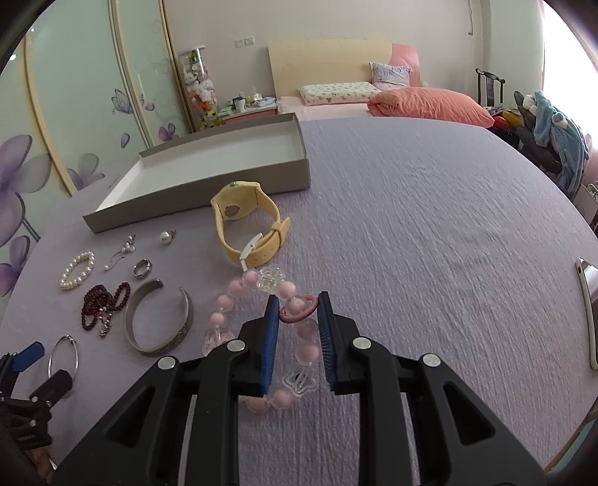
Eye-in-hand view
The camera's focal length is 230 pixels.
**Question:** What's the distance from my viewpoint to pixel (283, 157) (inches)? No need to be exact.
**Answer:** Maybe 12 inches.

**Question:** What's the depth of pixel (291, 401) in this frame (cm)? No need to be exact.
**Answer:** The depth is 10 centimetres.

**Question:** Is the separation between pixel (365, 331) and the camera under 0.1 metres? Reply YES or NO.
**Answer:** NO

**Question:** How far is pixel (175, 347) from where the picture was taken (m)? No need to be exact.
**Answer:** Estimated at 0.13 metres.

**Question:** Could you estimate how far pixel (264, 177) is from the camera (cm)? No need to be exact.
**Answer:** Approximately 22 centimetres.

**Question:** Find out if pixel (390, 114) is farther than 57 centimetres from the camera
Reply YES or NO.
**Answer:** YES

